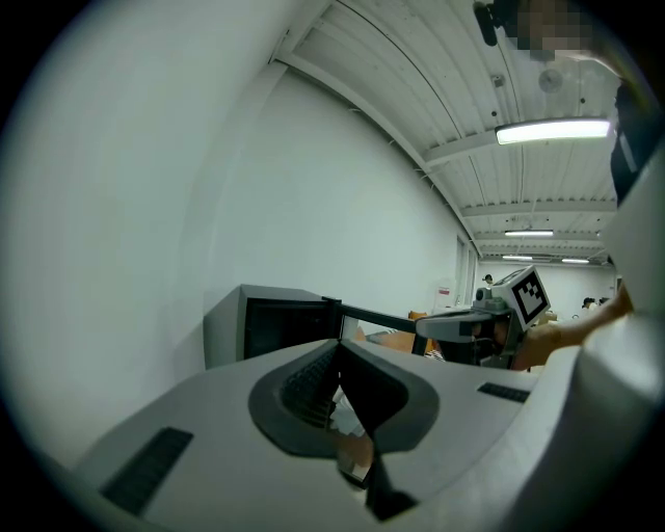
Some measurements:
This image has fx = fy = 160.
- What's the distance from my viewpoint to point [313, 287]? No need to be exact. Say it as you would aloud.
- One hundred four centimetres
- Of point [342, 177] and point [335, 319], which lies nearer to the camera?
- Point [335, 319]
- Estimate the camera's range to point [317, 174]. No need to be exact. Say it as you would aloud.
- One hundred two centimetres
